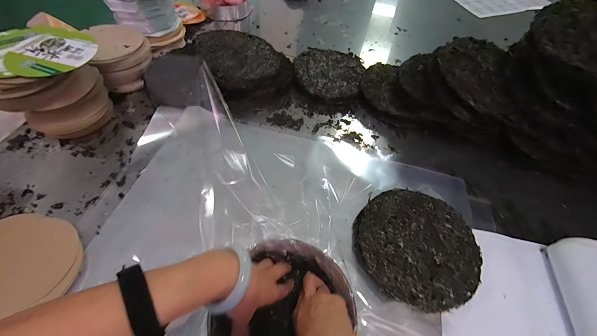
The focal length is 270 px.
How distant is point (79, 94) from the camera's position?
1.770ft

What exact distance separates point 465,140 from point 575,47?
0.869ft

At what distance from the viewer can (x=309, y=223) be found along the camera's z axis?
1.671 ft

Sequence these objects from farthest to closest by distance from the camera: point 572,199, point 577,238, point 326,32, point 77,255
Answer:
point 326,32 > point 572,199 > point 577,238 > point 77,255

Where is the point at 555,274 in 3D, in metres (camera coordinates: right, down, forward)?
(0.449, 0.186, 0.468)

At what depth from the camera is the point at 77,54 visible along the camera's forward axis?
485mm

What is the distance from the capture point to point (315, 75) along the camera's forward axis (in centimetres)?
71.0

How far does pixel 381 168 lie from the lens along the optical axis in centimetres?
59.0

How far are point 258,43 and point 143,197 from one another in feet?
1.582

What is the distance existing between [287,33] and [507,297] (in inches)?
35.06

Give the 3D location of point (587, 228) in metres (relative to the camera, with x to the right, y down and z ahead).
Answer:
(0.590, 0.123, 0.545)

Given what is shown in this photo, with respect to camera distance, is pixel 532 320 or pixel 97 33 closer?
pixel 532 320

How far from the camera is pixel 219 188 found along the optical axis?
56.3 cm

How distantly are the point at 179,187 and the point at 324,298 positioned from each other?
1.161 ft

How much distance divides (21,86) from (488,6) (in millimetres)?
1544

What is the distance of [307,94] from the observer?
68.8cm

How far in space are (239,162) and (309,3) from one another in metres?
0.792

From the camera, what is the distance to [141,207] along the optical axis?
0.498m

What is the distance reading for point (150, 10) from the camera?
2.252 ft

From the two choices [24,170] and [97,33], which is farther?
[97,33]

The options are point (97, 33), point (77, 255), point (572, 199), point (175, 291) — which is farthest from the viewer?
point (97, 33)

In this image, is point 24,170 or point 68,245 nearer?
point 68,245

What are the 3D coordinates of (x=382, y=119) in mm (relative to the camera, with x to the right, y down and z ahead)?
(209, -121, 667)
